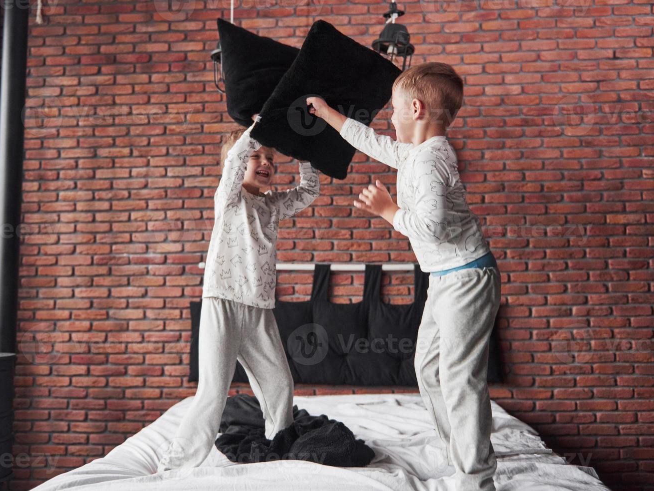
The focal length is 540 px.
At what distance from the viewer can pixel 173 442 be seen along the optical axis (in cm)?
176

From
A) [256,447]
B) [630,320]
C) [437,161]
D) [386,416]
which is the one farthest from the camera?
[630,320]

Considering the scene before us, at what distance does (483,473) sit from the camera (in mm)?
1419

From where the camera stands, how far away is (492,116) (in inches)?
123

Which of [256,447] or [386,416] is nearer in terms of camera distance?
[256,447]

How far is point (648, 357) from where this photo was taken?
9.69 ft

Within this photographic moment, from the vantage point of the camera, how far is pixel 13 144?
291 cm

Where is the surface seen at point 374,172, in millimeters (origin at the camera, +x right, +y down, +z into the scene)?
(282, -431, 3175)

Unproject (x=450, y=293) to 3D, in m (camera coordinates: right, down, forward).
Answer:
(0.35, 0.14, 1.50)

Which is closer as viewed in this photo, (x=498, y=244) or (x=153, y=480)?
(x=153, y=480)

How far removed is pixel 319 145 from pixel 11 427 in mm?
2071

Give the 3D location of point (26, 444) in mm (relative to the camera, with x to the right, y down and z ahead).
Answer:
(-1764, 1165, 3205)

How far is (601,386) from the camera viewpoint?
9.75 feet

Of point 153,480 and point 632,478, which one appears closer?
point 153,480

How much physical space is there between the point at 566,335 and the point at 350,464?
70.7 inches

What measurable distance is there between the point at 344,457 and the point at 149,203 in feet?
6.91

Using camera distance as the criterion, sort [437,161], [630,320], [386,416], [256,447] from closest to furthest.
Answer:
1. [437,161]
2. [256,447]
3. [386,416]
4. [630,320]

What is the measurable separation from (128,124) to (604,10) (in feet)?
9.62

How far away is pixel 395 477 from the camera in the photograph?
1.56 m

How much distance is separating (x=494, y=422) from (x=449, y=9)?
92.4 inches

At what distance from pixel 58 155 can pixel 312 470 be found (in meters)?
2.66

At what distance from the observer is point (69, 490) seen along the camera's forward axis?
1537mm

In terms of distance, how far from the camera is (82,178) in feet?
10.9
